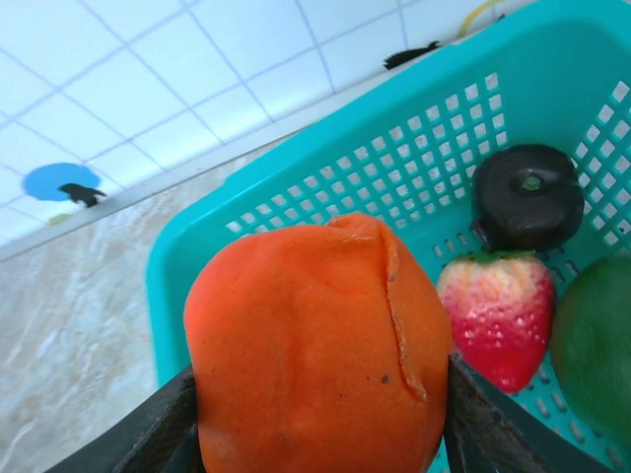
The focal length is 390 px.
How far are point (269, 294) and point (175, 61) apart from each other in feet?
1.003

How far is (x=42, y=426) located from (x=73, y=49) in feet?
1.085

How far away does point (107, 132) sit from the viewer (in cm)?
37.5

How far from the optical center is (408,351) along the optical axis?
0.079 metres

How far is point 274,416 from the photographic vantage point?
0.074 meters

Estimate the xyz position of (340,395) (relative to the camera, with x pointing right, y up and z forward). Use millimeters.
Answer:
(4, -30, 74)

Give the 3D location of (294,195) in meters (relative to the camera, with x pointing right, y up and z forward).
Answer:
(-0.014, 0.024, 0.221)

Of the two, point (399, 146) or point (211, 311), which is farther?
point (399, 146)

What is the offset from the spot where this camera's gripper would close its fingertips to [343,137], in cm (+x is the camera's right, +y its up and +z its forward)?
(1.0, 8.6, 10.3)

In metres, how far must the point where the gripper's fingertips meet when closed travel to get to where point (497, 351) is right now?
0.121

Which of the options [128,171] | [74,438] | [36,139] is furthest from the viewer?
[128,171]

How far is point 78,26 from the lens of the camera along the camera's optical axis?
0.280 metres

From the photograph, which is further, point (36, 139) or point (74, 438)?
point (36, 139)

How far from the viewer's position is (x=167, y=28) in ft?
0.957

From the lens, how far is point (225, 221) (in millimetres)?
222

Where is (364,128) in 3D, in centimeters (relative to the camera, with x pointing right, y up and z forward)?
(2.3, 5.5, 19.6)

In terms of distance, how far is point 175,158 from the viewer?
1.386 ft

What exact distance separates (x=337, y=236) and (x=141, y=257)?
0.338m

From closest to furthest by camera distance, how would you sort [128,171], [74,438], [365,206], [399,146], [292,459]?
1. [292,459]
2. [399,146]
3. [365,206]
4. [74,438]
5. [128,171]

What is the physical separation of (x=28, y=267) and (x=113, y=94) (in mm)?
253

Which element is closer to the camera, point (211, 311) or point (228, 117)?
point (211, 311)

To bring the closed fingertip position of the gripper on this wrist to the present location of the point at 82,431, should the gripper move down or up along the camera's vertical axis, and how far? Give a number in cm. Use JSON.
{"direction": "down", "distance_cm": 13.4}

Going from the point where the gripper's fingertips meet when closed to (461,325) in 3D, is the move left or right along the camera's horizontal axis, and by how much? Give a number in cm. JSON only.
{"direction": "right", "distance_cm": 6.7}

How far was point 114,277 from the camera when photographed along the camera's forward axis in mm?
381

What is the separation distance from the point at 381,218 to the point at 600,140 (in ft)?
0.399

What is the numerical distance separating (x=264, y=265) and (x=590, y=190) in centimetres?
20.2

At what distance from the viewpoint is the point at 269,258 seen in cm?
8.5
